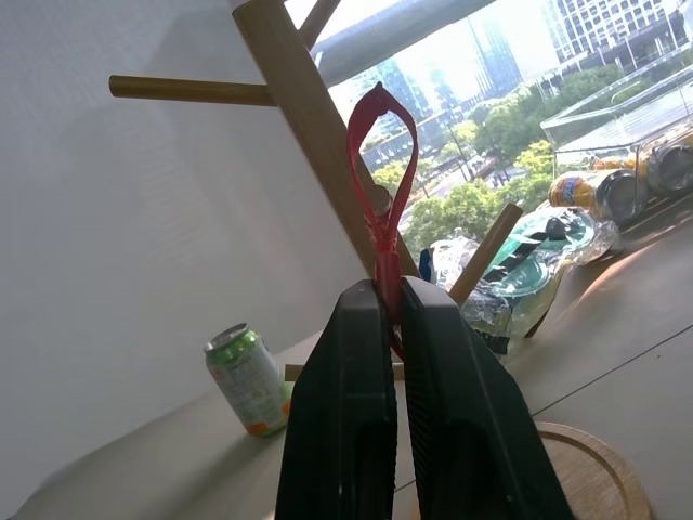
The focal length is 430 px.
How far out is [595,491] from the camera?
0.708ft

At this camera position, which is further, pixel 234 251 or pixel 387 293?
pixel 234 251

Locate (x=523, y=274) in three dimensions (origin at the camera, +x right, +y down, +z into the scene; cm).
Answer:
(15.7, 1.2, 37.8)

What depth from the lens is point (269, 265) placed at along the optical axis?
0.803 m

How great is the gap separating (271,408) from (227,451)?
0.312ft

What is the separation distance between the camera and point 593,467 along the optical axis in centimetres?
22.8

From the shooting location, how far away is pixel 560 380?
319 mm

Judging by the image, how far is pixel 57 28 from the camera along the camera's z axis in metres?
0.644

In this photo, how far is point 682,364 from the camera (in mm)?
272

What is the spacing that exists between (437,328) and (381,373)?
0.014 metres

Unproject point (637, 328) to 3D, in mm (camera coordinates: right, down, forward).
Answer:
(226, 53, 328)

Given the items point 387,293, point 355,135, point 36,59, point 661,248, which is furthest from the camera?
point 36,59

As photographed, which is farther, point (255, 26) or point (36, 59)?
point (36, 59)

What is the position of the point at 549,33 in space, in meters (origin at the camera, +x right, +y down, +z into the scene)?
(0.429, -0.482, 0.890)

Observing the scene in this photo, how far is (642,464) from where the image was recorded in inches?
8.87

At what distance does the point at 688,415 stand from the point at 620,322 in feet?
0.388

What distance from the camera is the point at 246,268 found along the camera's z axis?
0.792 meters

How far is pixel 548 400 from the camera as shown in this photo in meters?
0.306

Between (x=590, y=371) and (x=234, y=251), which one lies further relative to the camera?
(x=234, y=251)

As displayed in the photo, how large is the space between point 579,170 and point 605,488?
0.429 metres

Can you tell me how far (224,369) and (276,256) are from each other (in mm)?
383

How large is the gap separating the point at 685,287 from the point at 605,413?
15.4cm

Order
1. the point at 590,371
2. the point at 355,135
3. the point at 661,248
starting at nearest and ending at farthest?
1. the point at 355,135
2. the point at 590,371
3. the point at 661,248
